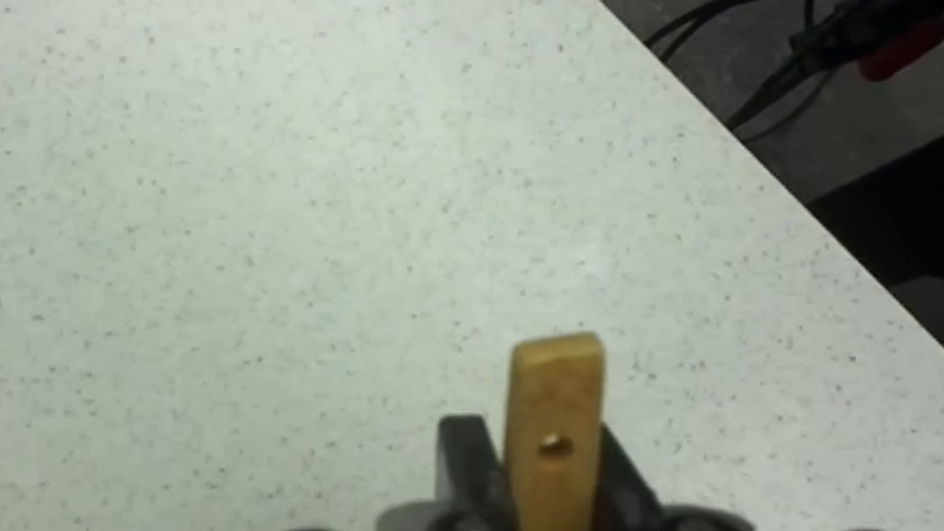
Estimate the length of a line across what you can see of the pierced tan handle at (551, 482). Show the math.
True size ~ 1.2 cm
Opposite edges: (510, 480), (595, 485)
Size in pixels = sqrt((595 - 510)**2 + (485 - 480)**2) = 85 px
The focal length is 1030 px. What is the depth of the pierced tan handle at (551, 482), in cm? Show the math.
Depth = focal length * true size / size in pixels = 1030 * 1.2 / 85 = 14.5 cm
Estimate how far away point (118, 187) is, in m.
0.304
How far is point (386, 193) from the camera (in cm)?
30.7
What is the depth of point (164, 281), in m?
0.302
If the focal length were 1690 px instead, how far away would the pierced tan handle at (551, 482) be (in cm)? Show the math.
Depth = focal length * true size / size in pixels = 1690 * 1.2 / 85 = 23.9 cm
